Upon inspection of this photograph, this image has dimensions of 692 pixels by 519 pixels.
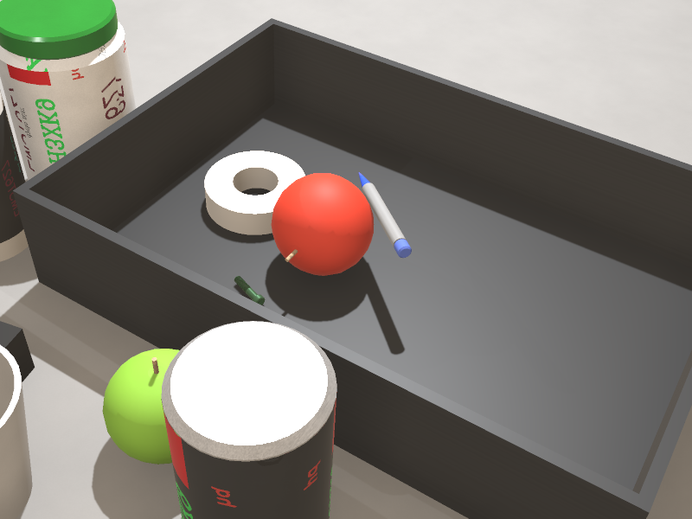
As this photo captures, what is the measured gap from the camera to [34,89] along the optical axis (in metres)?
0.519

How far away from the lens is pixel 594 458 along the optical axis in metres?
0.464

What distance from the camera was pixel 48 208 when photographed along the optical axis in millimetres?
485

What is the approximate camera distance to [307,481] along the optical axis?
0.363 m

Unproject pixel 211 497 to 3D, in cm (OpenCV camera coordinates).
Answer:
(-5.7, 10.1, 35.8)

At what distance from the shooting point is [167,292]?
0.468 m

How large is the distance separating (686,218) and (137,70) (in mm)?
463

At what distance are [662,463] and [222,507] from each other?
0.638 feet

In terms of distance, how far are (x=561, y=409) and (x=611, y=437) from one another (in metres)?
0.030

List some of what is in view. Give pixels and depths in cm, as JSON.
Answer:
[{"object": "can", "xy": [251, 424], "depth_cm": 34.1}, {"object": "jar", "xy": [62, 74], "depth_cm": 51.3}]

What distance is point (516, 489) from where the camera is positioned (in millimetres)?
400

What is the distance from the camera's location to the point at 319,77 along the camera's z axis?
66.0 centimetres

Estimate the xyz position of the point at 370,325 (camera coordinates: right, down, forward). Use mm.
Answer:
(15, 41, 527)

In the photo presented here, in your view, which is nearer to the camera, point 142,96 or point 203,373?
point 203,373

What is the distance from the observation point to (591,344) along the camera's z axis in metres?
0.524

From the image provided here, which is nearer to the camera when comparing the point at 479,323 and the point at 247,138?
the point at 479,323

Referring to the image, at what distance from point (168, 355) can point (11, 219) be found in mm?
180

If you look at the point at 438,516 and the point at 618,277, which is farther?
the point at 618,277
